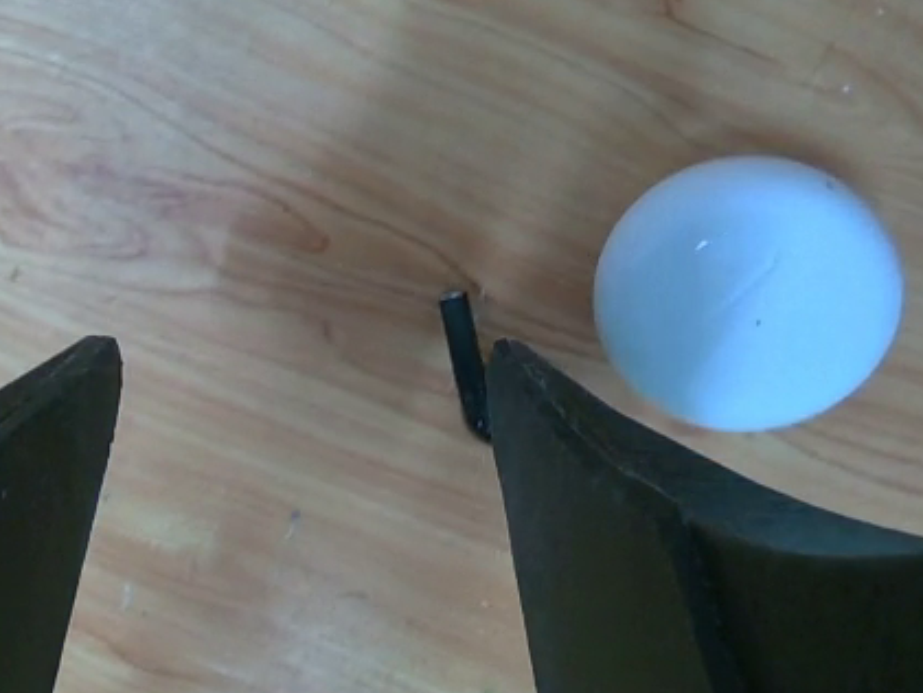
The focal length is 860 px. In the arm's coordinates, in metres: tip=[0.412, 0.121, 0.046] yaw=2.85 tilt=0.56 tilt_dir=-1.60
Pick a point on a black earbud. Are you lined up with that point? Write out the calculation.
Black earbud: at (463, 362)
Going straight down, the gripper lands at: (328, 304)
Offset right in the image ≈ 0.027 m
Offset up in the image ≈ -0.010 m
Image right, in the arm's axes = (cos(yaw), sin(yaw)) = (cos(2.85), sin(2.85)) = (-0.958, 0.287)
Image up, in the arm's axes = (-sin(yaw), cos(yaw)) = (-0.287, -0.958)
Move = offset right * image right + offset up * image up = 0.027 * (-0.958, 0.287) + (-0.010) * (-0.287, -0.958) = (-0.023, 0.017) m
Target = tip + move = (0.412, 0.121) + (-0.023, 0.017) = (0.389, 0.138) m
Distance to move = sqrt((-0.023)^2 + 0.017^2) = 0.029 m
Lined up (within 0.02 m)? 0.029 >= 0.02, so no
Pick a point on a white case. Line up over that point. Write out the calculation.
White case: at (750, 292)
Going straight down, the gripper lands at: (328, 304)
Offset right in the image ≈ 0.074 m
Offset up in the image ≈ 0.016 m
Image right, in the arm's axes = (cos(yaw), sin(yaw)) = (cos(2.85), sin(2.85)) = (-0.958, 0.287)
Image up, in the arm's axes = (-sin(yaw), cos(yaw)) = (-0.287, -0.958)
Move = offset right * image right + offset up * image up = 0.074 * (-0.958, 0.287) + 0.016 * (-0.287, -0.958) = (-0.075, 0.006) m
Target = tip + move = (0.412, 0.121) + (-0.075, 0.006) = (0.337, 0.127) m
Distance to move = sqrt((-0.075)^2 + 0.006^2) = 0.075 m
Already lined up (within 0.02 m)? 0.075 >= 0.02, so no
